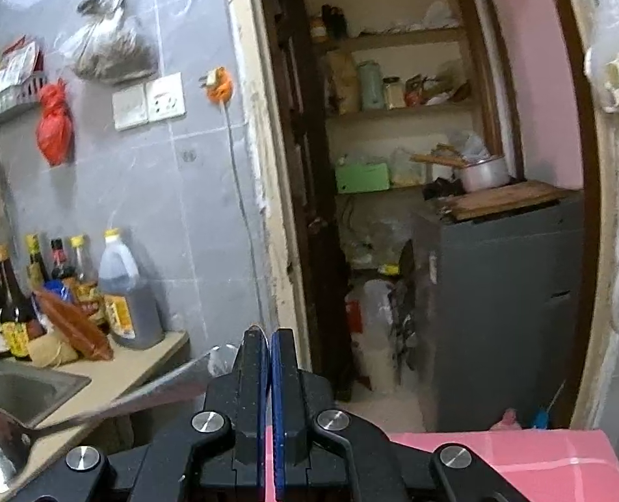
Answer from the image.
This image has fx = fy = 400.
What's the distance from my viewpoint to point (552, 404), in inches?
It's roughly 41.3 inches from the lens.

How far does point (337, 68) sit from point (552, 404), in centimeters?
About 172.8 centimeters.

